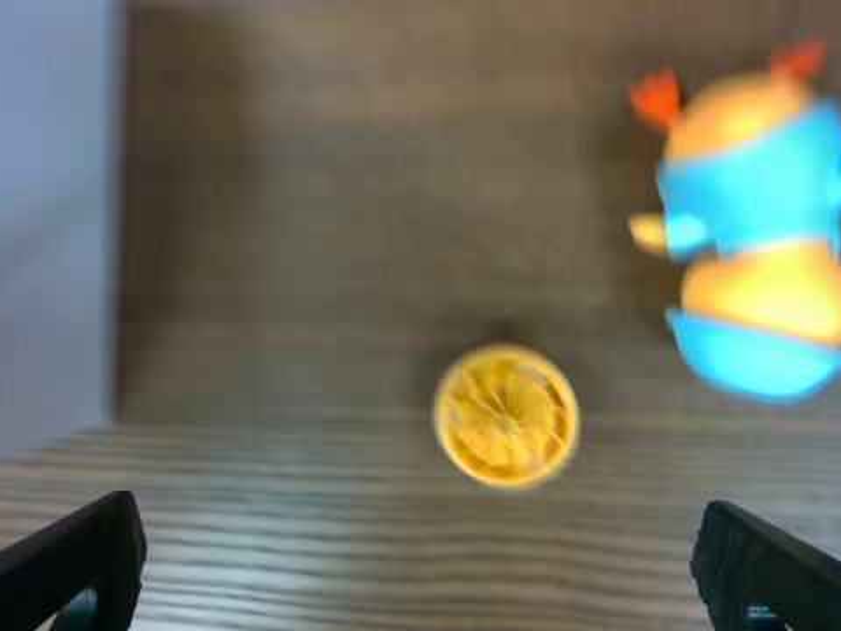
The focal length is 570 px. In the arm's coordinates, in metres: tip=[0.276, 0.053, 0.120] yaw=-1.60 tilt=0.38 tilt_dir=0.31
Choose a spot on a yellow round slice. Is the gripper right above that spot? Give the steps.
Yellow round slice: pixel (507, 405)
Spot straight below the gripper: (470, 388)
Gap right in the image ≈ 0.013 m
Gap up in the image ≈ -0.006 m
Image right, in the arm's axes = (cos(yaw), sin(yaw)) = (cos(-1.60), sin(-1.60)) = (-0.029, -1.000)
Image up, in the arm's axes = (-sin(yaw), cos(yaw)) = (1.000, -0.029)
Move = gap right × image right + gap up × image up = 0.013 × (-0.029, -1.000) + (-0.006) × (1.000, -0.029) = (-0.006, -0.013) m
Target = tip + move = (0.276, 0.053) + (-0.006, -0.013) = (0.270, 0.040) m
Length of the move = √((-0.006)² + (-0.013)²) = 0.014 m
Lined up (within 0.02 m)? 0.014 < 0.02, so yes
